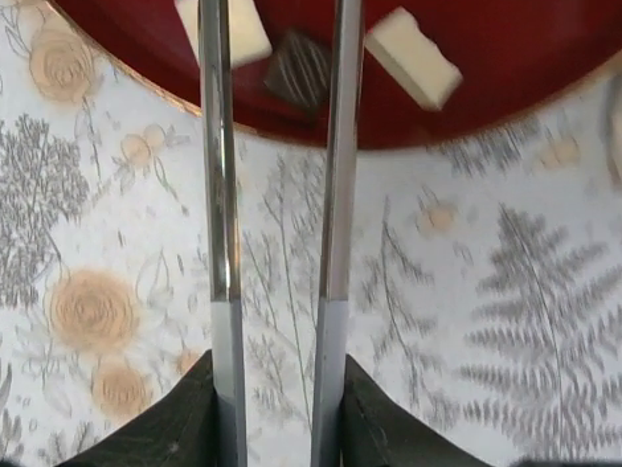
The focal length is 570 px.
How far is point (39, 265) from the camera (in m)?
0.26
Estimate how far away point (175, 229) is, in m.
0.25
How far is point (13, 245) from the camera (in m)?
0.25
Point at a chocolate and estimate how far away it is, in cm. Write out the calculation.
Pixel: (299, 72)
Edges: (287, 102), (317, 43)
Apparent size = sqrt((317 - 287)^2 + (102 - 43)^2) = 66 px
Real size ≈ 2.4 cm
Depth = focal length * real size / apparent size = 570 * 2.4 / 66 = 20.7 cm
